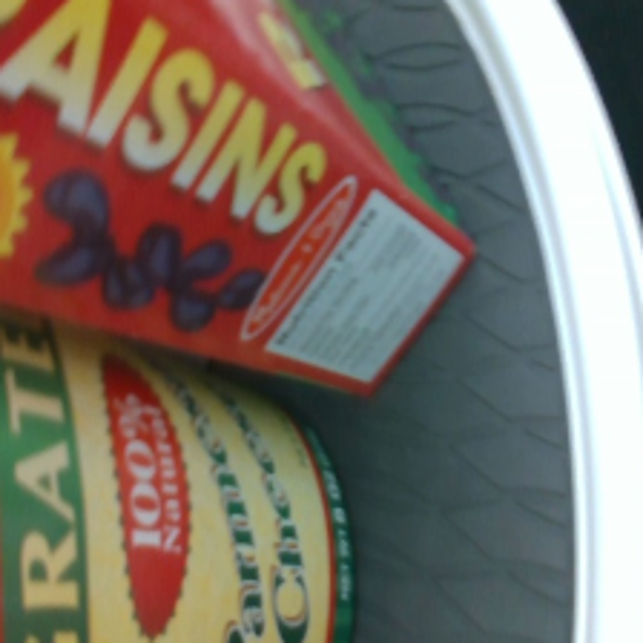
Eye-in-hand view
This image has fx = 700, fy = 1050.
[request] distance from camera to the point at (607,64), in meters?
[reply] 0.323 m
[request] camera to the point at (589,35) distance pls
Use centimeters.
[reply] 32.8 cm
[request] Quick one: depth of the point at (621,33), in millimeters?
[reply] 322 mm
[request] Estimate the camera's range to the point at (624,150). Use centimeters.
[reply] 31.5 cm
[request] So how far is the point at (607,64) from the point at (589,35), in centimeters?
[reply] 1.3 cm
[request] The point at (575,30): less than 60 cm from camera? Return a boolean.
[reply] true
